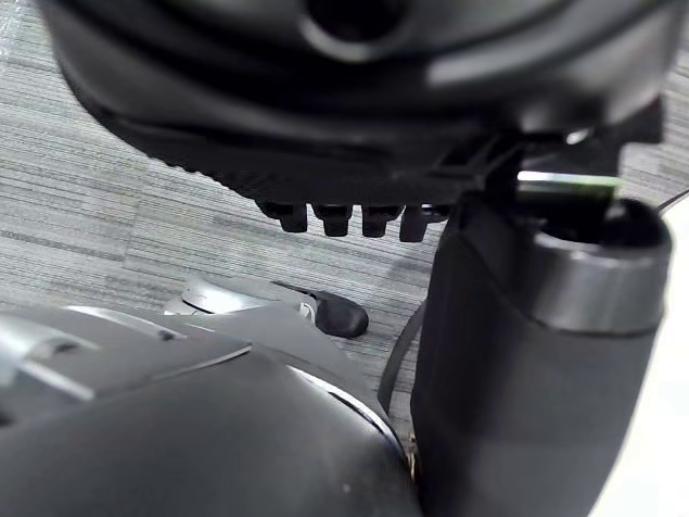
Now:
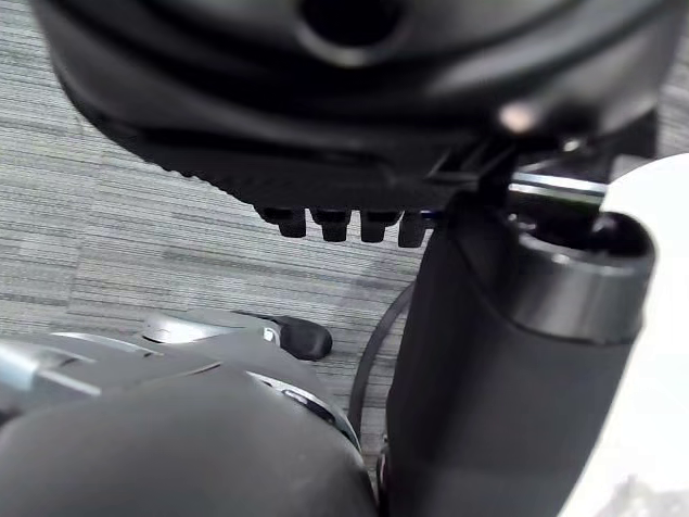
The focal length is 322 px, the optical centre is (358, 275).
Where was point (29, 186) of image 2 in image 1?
[92, 141]
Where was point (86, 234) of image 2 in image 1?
[143, 193]
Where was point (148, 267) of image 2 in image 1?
[198, 231]
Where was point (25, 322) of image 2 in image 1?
[85, 272]
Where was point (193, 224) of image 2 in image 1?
hidden
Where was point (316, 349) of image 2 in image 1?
[351, 327]
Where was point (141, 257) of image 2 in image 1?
[192, 220]
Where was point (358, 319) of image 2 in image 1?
[397, 302]
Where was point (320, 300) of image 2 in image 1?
[360, 278]
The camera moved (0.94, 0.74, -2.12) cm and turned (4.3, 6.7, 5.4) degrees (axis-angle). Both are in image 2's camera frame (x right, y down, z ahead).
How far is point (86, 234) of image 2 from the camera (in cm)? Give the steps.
Match in image 1: (143, 193)
Lens distortion: small
With the camera's turn undone = (143, 193) rotated by (-4.3, -6.7, -5.4) degrees = (81, 236)
Parallax in x = 81 - 86 = -5 px, too small to triangulate
Depth by eye: about 57.5 cm
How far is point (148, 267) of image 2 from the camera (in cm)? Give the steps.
Match in image 1: (198, 231)
Lens distortion: small
With the camera's turn undone = (198, 231) rotated by (-4.3, -6.7, -5.4) degrees = (146, 271)
Parallax in y = 271 - 267 = 4 px, too small to triangulate
Depth by eye: about 58.8 cm
